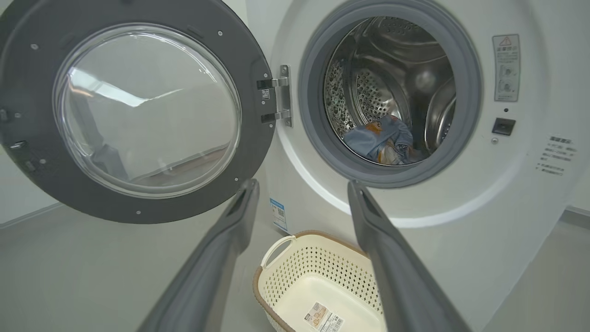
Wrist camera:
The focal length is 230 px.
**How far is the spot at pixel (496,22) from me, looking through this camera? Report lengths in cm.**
24.8 cm

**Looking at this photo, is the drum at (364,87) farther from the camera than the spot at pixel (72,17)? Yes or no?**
yes

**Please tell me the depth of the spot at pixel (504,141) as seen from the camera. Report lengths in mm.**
289 mm

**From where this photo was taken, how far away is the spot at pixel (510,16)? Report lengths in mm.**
237 mm

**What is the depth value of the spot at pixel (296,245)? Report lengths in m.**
0.572 m

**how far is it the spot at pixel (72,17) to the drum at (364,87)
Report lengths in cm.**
69.7 cm

